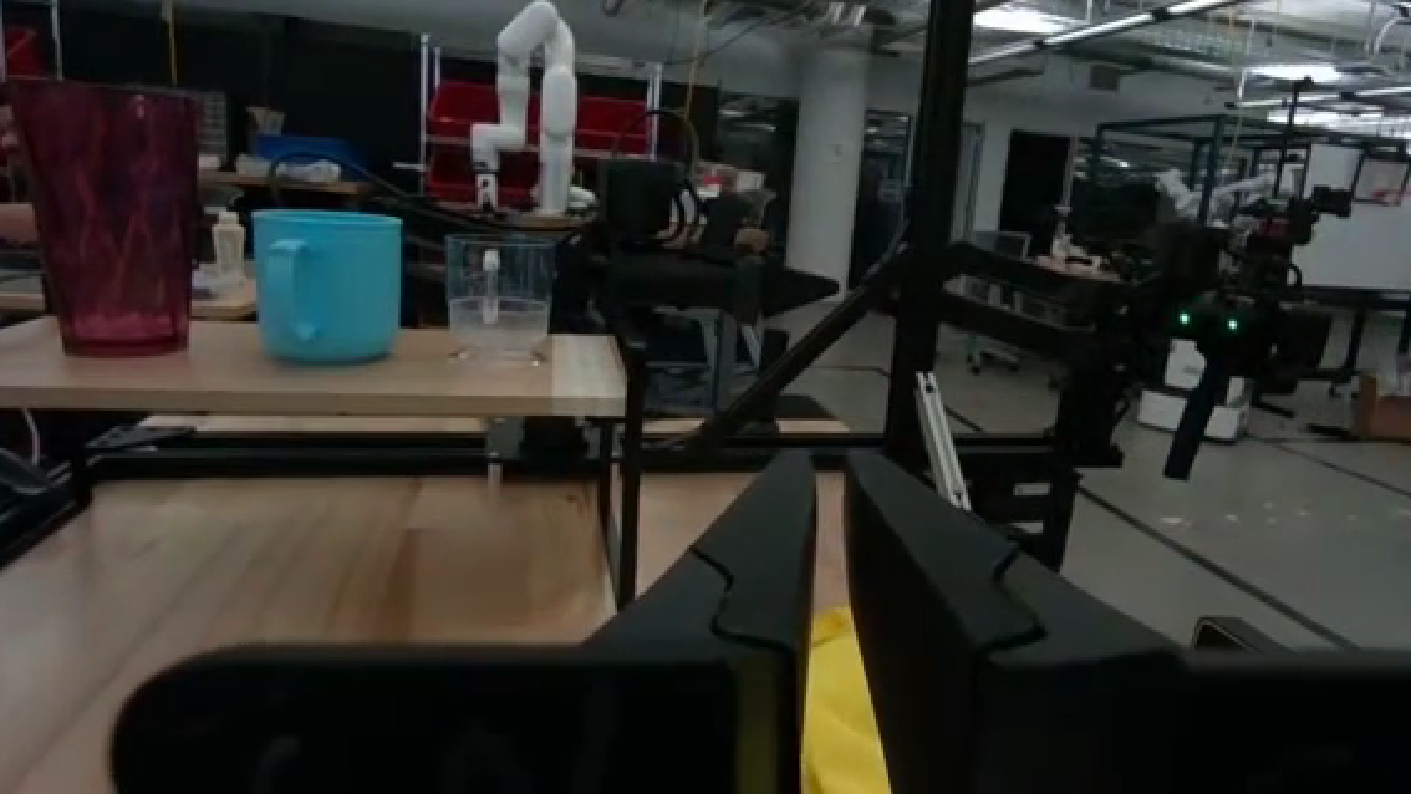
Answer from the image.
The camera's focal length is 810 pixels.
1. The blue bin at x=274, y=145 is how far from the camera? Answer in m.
approximately 3.730 m
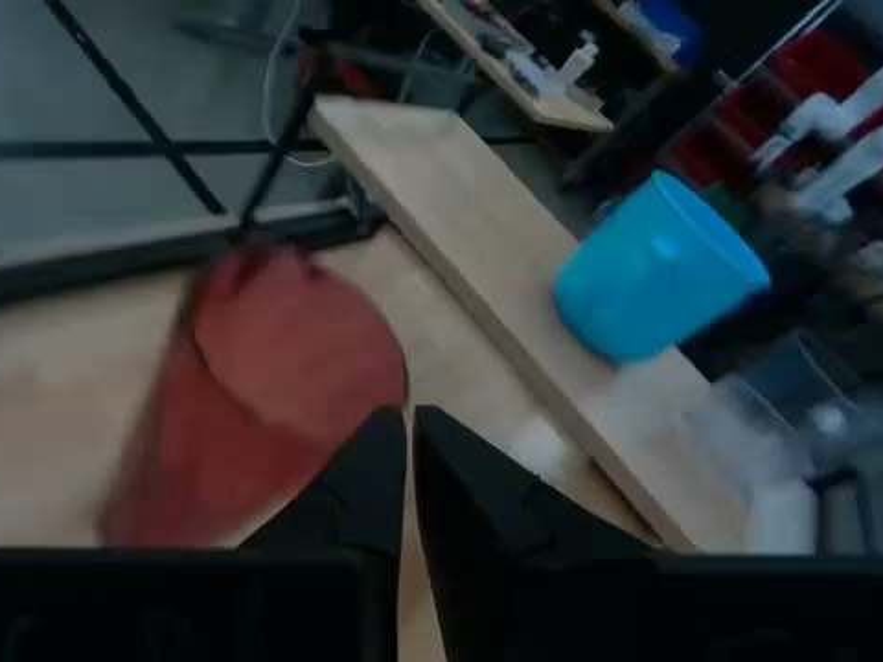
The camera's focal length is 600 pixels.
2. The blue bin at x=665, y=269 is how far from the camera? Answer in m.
approximately 0.316 m
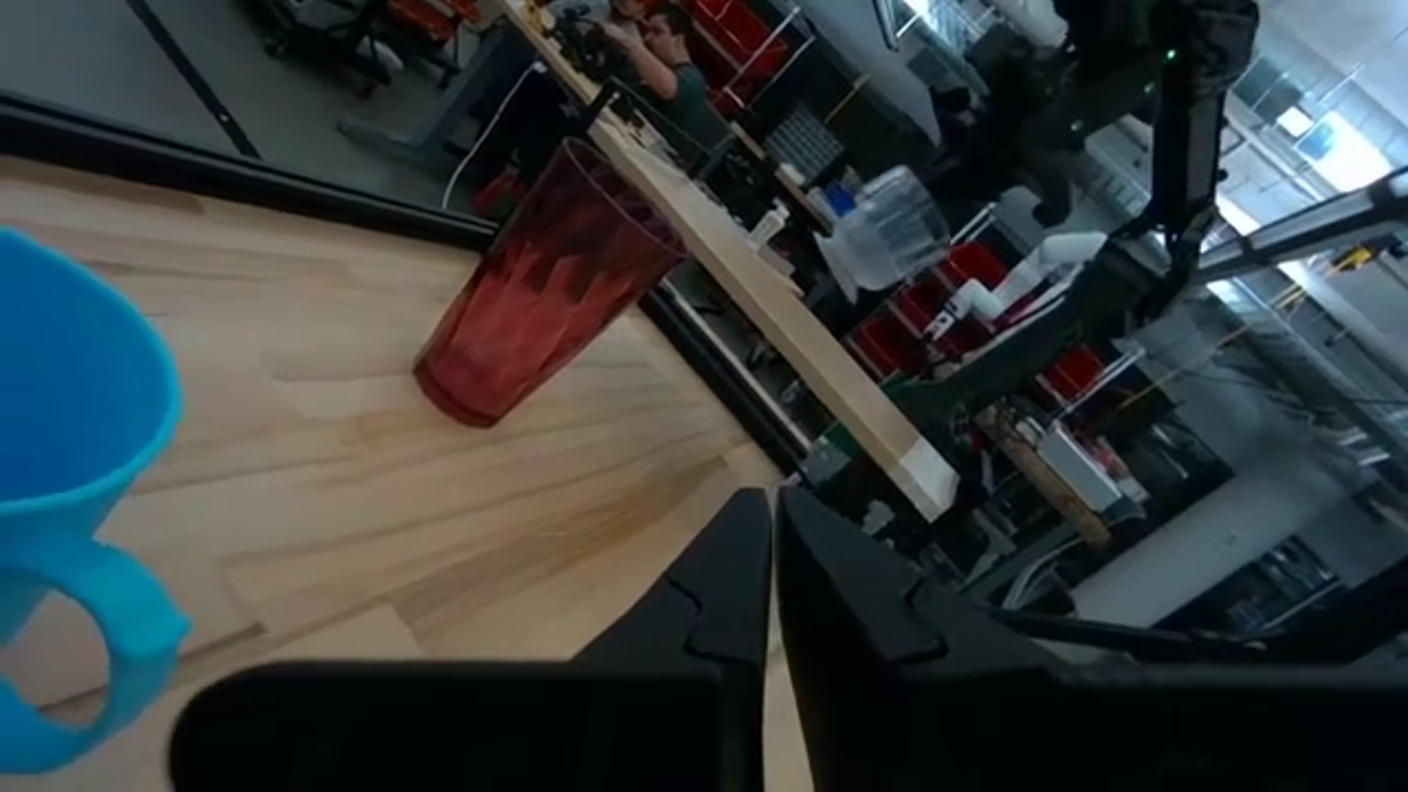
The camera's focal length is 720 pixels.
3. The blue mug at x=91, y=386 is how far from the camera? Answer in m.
approximately 0.178 m
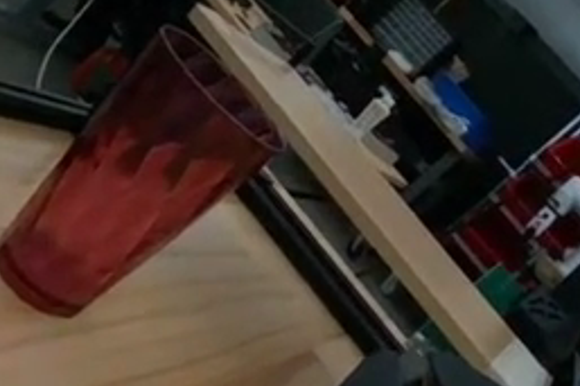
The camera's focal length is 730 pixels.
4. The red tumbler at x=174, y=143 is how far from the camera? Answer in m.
approximately 0.370 m
